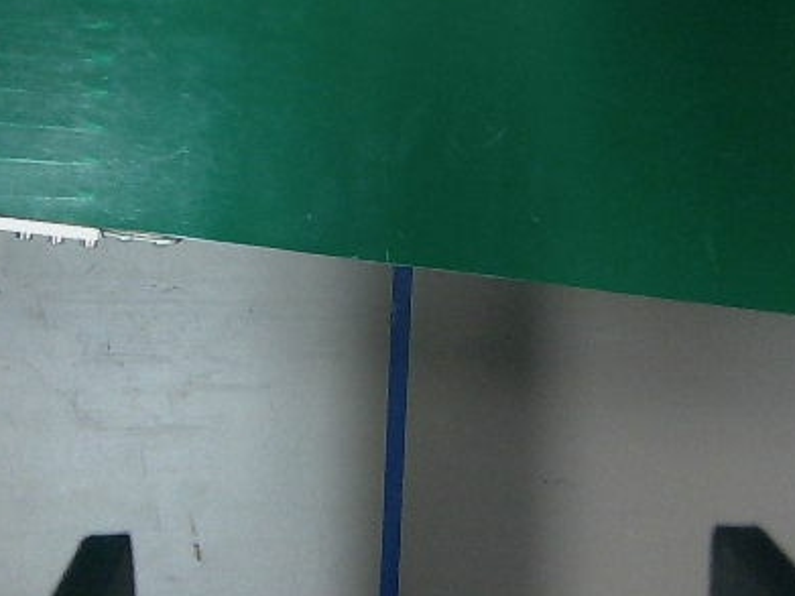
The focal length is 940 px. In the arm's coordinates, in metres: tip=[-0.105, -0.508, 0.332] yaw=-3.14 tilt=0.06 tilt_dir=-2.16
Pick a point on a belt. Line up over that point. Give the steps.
Belt: pixel (456, 90)
Spot straight below the gripper: (345, 285)
Offset right in the image ≈ 0.048 m
Offset up in the image ≈ 0.096 m
Image right, in the arm's axes = (cos(yaw), sin(yaw)) = (cos(-3.14), sin(-3.14)) = (-1.000, -0.002)
Image up, in the arm's axes = (-sin(yaw), cos(yaw)) = (0.002, -1.000)
Move = offset right × image right + offset up × image up = 0.048 × (-1.000, -0.002) + 0.096 × (0.002, -1.000) = (-0.048, -0.096) m
Goal = tip + move = (-0.105, -0.508) + (-0.048, -0.096) = (-0.153, -0.604) m
Length of the move = √((-0.048)² + (-0.096)²) = 0.107 m
Lined up already (within 0.02 m)? 0.107 ≥ 0.02, so no
